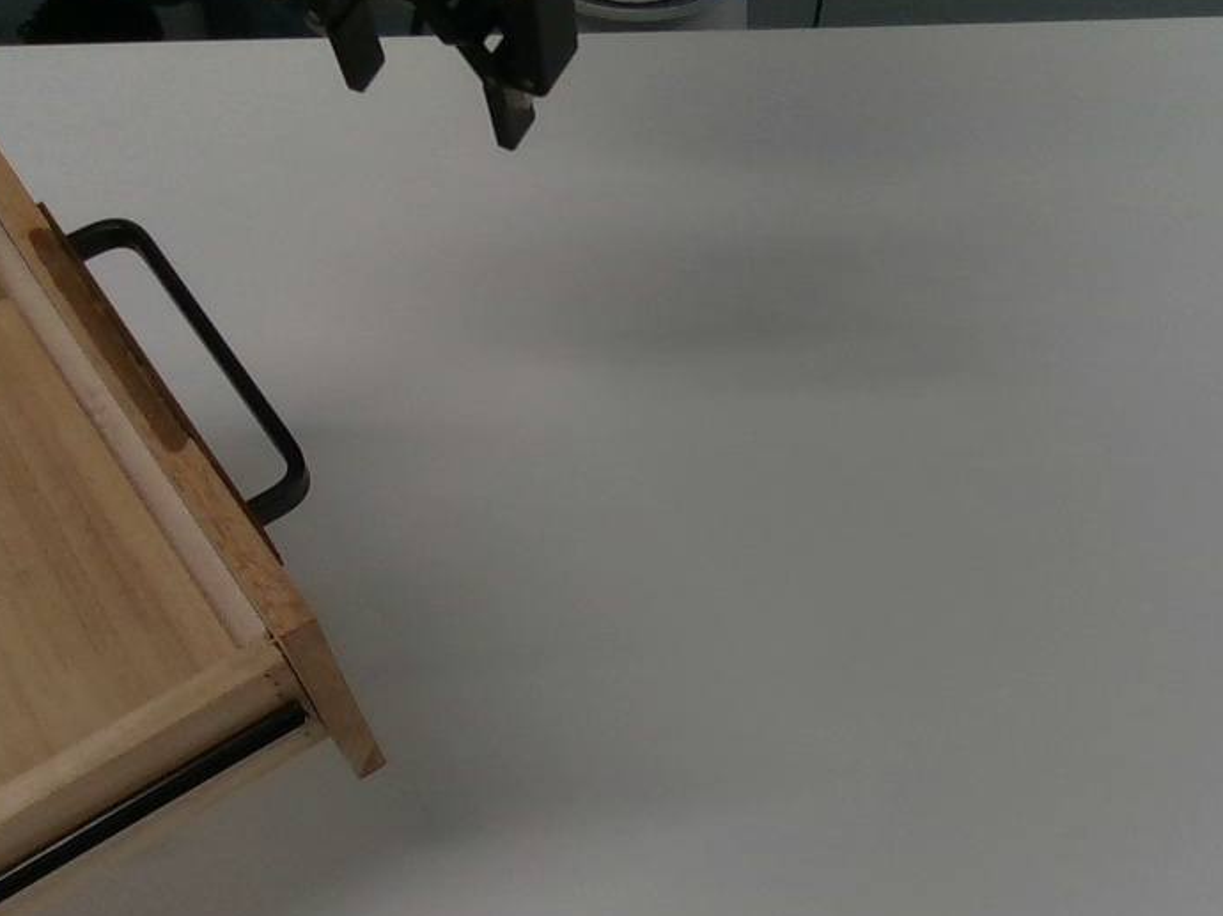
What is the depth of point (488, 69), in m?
0.619
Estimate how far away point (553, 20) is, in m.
0.595
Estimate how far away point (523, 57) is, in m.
0.602
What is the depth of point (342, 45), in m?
0.655
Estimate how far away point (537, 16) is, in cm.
58.1
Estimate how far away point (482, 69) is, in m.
0.621
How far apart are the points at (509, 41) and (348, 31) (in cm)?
8.0
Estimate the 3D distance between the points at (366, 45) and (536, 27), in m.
0.125
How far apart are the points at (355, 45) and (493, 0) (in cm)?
8.7
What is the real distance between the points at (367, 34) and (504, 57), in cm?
8.7
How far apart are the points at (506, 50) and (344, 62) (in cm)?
8.8
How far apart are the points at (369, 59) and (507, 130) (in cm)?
7.7
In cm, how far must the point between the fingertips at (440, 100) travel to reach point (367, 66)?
3.5
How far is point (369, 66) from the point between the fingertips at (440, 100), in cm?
3.6
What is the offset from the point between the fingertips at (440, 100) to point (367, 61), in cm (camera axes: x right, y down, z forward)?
-3.1, -1.7, 0.1
